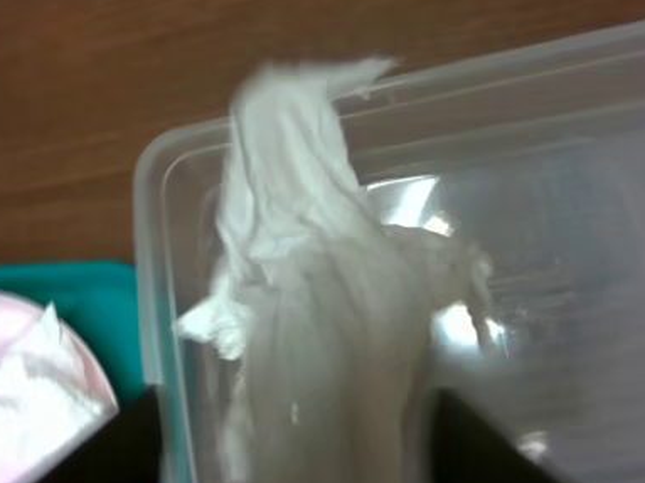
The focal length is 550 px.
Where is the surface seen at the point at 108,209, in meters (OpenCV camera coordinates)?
(-0.126, -0.019, 0.315)

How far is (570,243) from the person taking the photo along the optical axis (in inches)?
10.90

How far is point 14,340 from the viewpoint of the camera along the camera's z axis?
0.293 metres

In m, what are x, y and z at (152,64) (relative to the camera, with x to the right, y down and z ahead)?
(-0.105, -0.109, 0.327)

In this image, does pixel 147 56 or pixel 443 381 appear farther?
pixel 147 56

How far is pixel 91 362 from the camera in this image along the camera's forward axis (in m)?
0.274

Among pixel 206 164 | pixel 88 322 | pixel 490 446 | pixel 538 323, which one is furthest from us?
pixel 88 322

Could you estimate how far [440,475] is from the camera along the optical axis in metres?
0.085

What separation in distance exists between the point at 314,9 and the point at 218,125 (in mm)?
151

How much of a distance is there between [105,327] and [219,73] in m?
0.162

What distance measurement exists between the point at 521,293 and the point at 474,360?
4.1 cm

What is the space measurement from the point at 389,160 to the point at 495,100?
64 millimetres

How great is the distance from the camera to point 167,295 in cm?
20.3

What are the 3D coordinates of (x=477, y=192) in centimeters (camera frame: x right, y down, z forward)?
(7.9, -2.5, 28.4)

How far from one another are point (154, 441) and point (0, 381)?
266 mm

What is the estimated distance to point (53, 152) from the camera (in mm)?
325

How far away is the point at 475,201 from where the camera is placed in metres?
0.284

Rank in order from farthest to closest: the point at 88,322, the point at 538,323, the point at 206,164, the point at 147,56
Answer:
the point at 147,56, the point at 88,322, the point at 538,323, the point at 206,164

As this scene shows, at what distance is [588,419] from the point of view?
26.7 cm

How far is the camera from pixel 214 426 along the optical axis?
0.917 ft

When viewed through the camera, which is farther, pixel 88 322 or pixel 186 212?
pixel 88 322

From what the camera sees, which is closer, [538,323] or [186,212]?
[186,212]

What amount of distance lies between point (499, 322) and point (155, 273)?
0.169 meters
